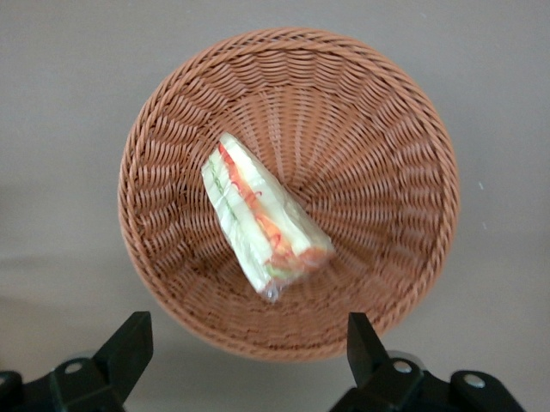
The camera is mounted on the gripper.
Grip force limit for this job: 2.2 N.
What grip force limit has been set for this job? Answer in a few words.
2.2 N
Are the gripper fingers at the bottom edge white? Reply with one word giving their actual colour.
Black
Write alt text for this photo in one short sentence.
A wrapped sandwich lies in a round wicker basket on a grey surface, with two black gripper fingers below.
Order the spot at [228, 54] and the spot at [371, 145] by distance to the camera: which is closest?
spot at [228, 54]
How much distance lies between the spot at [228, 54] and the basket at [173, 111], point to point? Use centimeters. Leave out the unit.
6.6
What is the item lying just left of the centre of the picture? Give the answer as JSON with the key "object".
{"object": "sandwich"}
